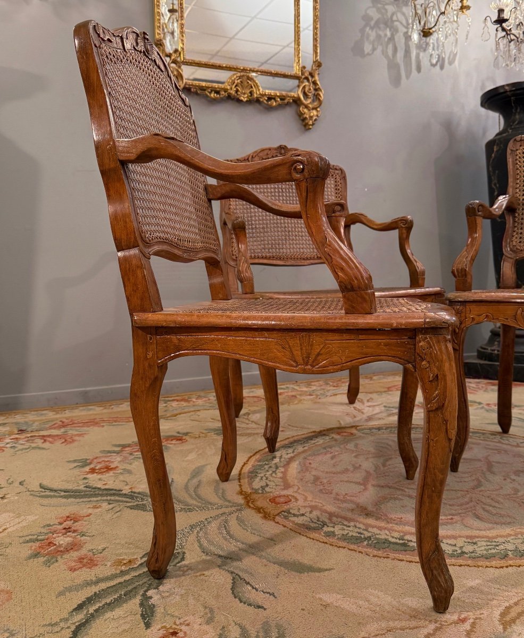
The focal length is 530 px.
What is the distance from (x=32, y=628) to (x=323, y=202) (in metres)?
0.81

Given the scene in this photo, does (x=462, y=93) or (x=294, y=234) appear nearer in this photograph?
(x=294, y=234)

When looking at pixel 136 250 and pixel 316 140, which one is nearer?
pixel 136 250

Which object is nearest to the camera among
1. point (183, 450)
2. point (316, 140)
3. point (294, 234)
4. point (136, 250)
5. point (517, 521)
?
point (136, 250)

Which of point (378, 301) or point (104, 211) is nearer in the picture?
point (378, 301)

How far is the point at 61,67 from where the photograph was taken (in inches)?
91.1

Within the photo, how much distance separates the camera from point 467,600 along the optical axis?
0.88 meters

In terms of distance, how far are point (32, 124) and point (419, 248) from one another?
6.90 feet

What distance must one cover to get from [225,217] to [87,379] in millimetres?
1023

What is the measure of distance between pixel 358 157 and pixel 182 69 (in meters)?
1.02

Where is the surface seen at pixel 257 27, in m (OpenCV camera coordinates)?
(-0.02, -1.42, 2.56)

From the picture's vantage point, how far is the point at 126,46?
3.53 feet

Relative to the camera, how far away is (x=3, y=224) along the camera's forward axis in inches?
89.7

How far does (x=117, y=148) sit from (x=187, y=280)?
169 centimetres

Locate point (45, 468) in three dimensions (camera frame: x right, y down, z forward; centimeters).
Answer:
(-64, 44, 155)

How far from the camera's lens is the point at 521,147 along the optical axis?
1807 mm

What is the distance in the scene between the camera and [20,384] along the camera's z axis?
7.63ft

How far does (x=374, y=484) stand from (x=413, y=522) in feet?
0.70

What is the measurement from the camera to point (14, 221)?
2291 millimetres

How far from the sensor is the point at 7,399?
2303mm

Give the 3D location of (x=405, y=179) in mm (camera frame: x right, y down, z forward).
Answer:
(815, -790, 2986)

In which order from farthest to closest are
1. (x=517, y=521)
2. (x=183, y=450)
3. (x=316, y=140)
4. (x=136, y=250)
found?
(x=316, y=140), (x=183, y=450), (x=517, y=521), (x=136, y=250)

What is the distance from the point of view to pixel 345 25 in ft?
9.16
